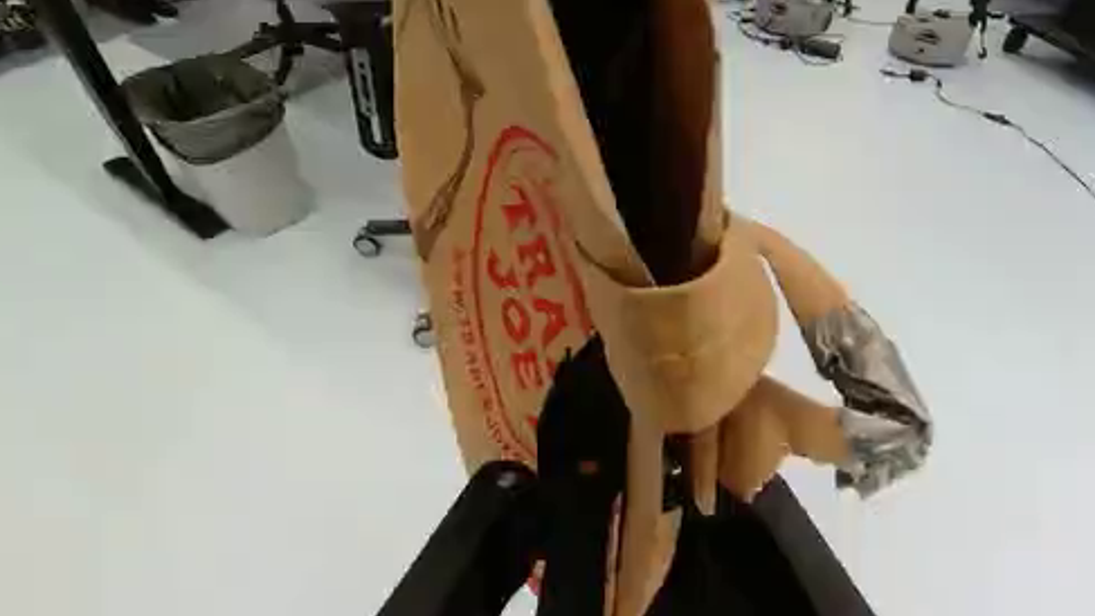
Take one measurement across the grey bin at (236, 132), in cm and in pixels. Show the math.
Real span ≈ 30.2 cm
Edges: (183, 171), (281, 99)
Span in pixels = sqrt((281 - 183)^2 + (171 - 99)^2) = 122 px
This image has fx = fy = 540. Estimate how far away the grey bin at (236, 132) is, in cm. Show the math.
Distance from the camera = focal length * real span / span in pixels = 540 * 30.2 / 122 = 133.7 cm
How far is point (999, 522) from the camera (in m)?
0.959
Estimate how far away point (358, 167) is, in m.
1.767
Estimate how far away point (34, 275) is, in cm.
136.5
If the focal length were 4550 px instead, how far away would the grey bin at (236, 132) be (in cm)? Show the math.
Distance from the camera = focal length * real span / span in pixels = 4550 * 30.2 / 122 = 1126.3 cm
